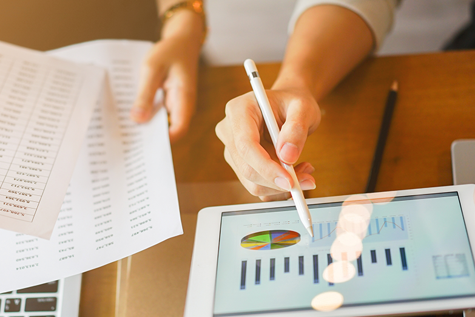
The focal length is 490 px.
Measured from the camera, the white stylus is 15.0 inches away.
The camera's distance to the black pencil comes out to 18.7 inches.
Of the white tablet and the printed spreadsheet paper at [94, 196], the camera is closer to the white tablet.
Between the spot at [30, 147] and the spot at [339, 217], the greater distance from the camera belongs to the spot at [30, 147].
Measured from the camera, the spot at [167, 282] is 16.4 inches away.
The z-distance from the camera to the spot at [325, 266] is 13.3 inches.
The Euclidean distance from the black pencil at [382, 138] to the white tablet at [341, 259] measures 7.0 inches.
